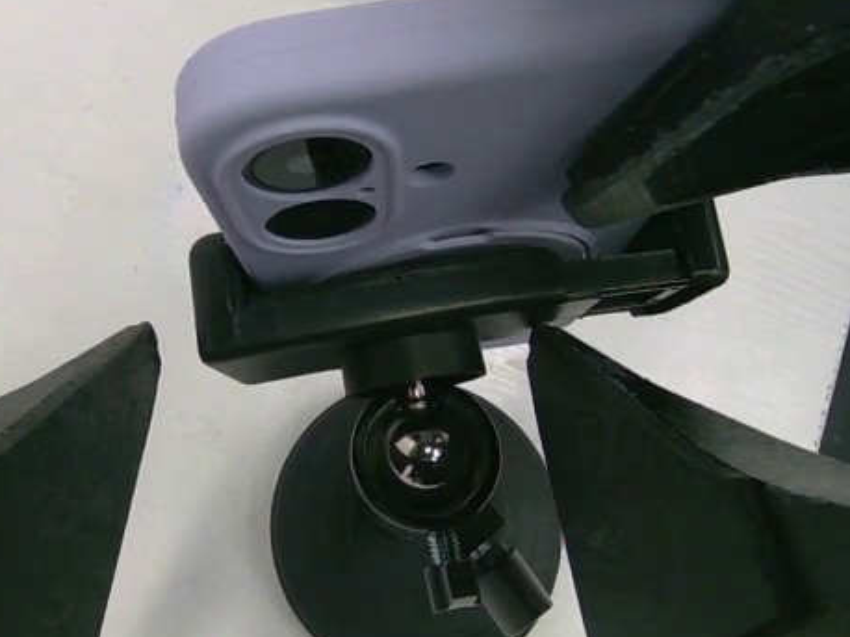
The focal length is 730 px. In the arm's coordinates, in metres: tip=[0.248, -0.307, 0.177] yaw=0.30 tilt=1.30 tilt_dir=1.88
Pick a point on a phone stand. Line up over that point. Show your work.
Phone stand: pixel (416, 526)
Where the gripper would land: (341, 342)
Error right in the picture ~ 0.014 m
Error up in the picture ~ -0.036 m
Picture right, in the arm's axes = (cos(yaw), sin(yaw)) = (cos(0.30), sin(0.30)) = (0.955, 0.296)
Picture up, in the arm's axes = (-sin(yaw), cos(yaw)) = (-0.296, 0.955)
Move = error right * picture right + error up * picture up = 0.014 * (0.955, 0.296) + (-0.036) * (-0.296, 0.955) = (0.024, -0.030) m
Goal = tip + move = (0.248, -0.307) + (0.024, -0.030) = (0.272, -0.337) m
Length of the move = sqrt(0.024**2 + (-0.030)**2) = 0.038 m
Lined up already (within 0.02 m)? 0.038 >= 0.02, so no
